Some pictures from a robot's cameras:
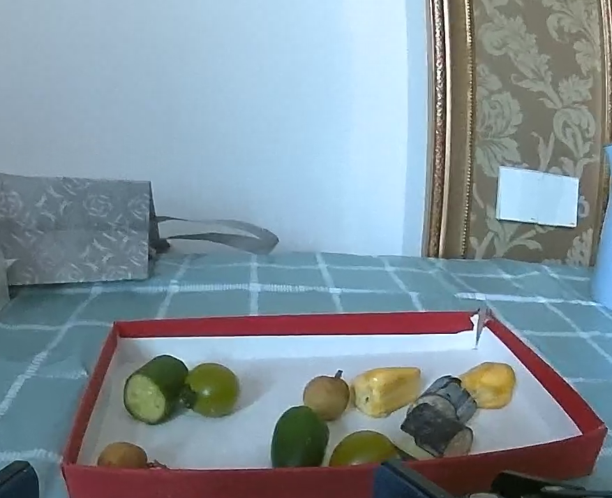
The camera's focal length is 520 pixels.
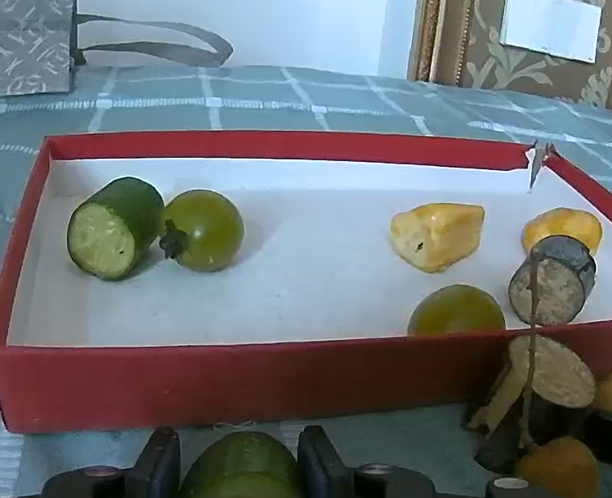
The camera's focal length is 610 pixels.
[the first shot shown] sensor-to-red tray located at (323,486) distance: 23.3 centimeters
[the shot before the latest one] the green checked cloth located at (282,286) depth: 59.7 centimeters
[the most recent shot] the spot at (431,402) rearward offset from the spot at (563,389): 3.2 centimeters
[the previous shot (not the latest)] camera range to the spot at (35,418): 30.1 centimeters
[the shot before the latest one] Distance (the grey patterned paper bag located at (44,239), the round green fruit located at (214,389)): 36.0 centimeters
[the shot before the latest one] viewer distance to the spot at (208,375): 31.3 centimeters
